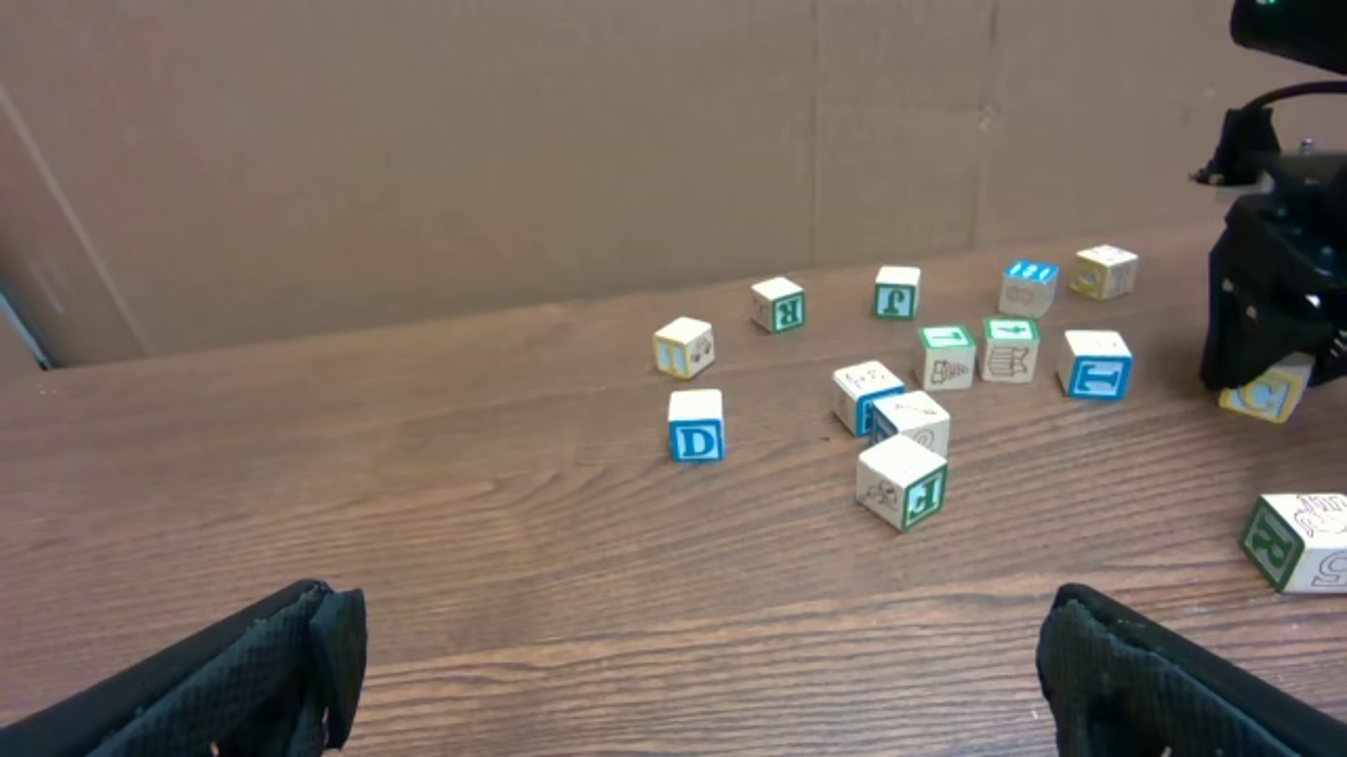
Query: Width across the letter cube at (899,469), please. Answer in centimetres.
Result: 4.7 cm
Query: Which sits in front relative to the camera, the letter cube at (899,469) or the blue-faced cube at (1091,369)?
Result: the letter cube
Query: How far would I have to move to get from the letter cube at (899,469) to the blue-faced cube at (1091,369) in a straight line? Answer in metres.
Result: 0.166 m
